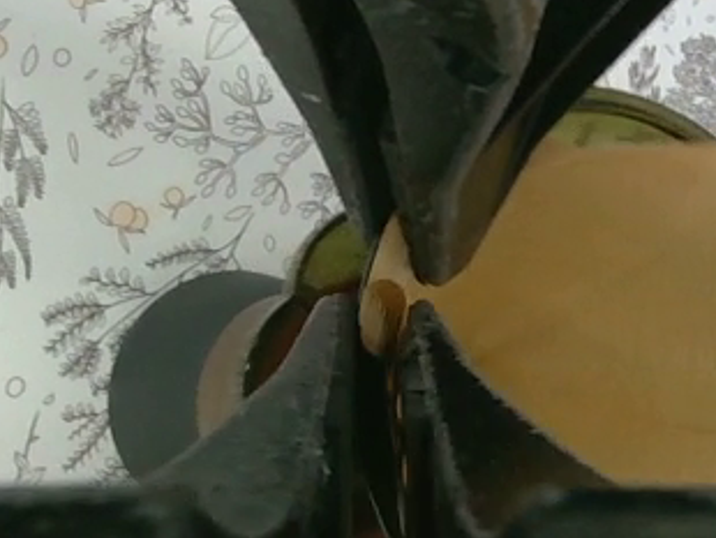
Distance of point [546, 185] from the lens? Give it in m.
about 0.164 metres
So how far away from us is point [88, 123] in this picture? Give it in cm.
about 32.8 centimetres
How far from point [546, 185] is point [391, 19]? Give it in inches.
about 3.4 inches
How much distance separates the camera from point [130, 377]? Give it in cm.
about 31.5 centimetres
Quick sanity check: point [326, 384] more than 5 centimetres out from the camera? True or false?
true
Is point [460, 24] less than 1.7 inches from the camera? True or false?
false
